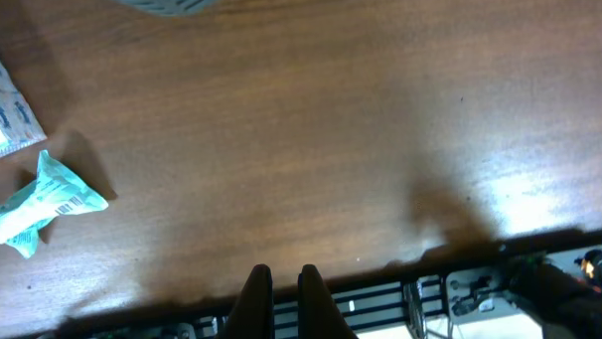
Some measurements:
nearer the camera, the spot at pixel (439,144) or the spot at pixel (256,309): the spot at pixel (256,309)
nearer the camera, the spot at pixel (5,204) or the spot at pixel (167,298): the spot at pixel (5,204)
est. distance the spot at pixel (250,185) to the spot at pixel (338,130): 12 centimetres
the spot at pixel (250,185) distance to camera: 37 centimetres
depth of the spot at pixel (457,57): 35 centimetres
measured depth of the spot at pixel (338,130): 36 centimetres
